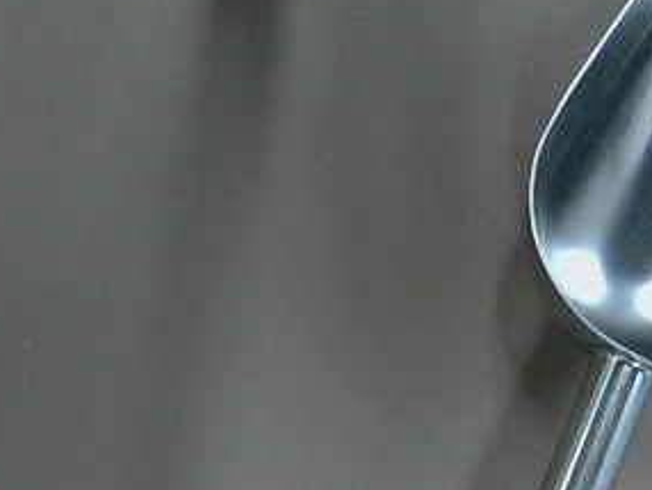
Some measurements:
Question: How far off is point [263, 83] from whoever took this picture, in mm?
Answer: approximately 335 millimeters

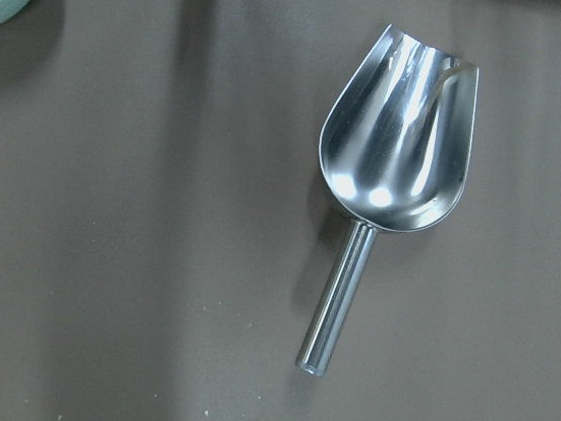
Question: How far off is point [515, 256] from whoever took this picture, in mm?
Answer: approximately 341 millimeters

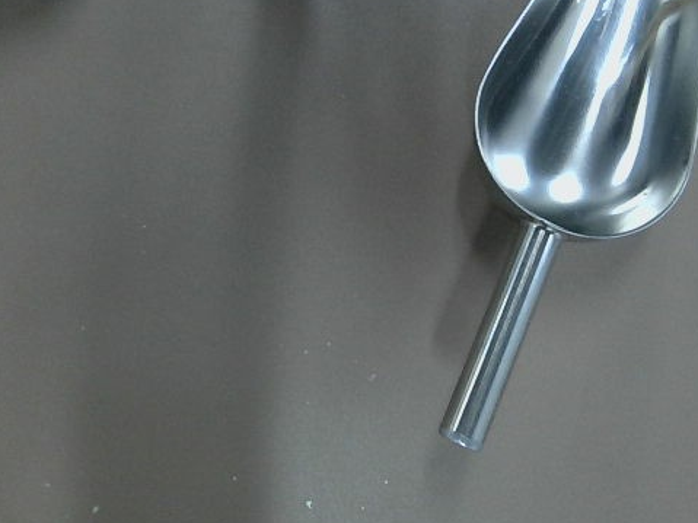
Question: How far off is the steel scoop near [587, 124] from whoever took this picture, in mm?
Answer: approximately 291 millimeters

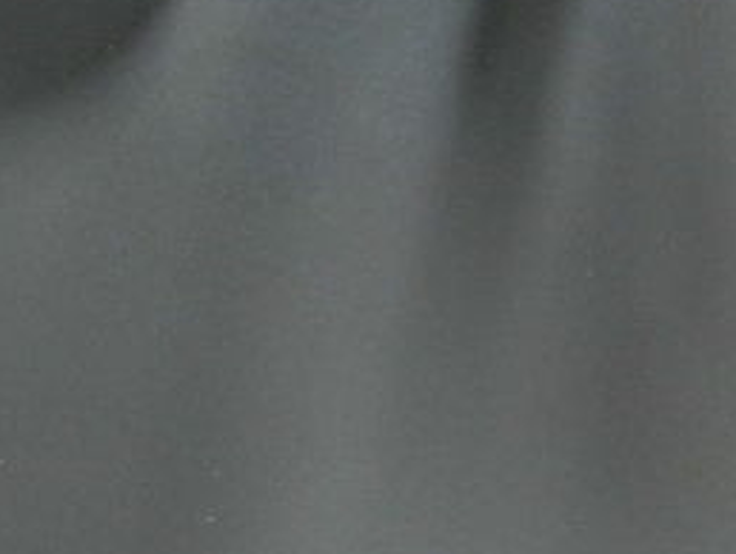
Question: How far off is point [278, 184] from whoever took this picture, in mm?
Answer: approximately 347 millimeters

